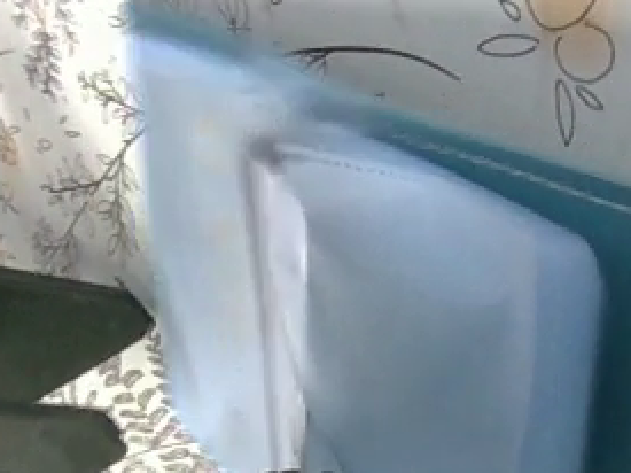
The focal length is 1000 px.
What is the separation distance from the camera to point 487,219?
15.5 cm

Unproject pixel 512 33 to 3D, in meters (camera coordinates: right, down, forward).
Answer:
(0.031, -0.032, 0.163)

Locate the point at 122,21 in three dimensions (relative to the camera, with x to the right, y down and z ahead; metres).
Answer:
(-0.043, -0.047, 0.230)

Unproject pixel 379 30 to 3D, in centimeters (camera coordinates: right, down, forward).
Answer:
(1.1, -3.6, 18.2)

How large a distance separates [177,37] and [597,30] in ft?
0.302

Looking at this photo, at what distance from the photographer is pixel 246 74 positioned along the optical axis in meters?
0.195

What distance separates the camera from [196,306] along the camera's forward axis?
214mm

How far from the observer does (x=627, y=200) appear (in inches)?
6.09

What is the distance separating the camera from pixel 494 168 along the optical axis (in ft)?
0.540

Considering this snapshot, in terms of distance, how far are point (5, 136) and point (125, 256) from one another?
55 mm

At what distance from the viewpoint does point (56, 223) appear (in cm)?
27.6

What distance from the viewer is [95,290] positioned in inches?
9.74

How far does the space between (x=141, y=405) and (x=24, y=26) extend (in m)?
0.104

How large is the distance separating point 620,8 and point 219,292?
0.093 m

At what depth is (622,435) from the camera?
0.155m

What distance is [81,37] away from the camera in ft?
0.795

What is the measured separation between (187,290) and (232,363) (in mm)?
22
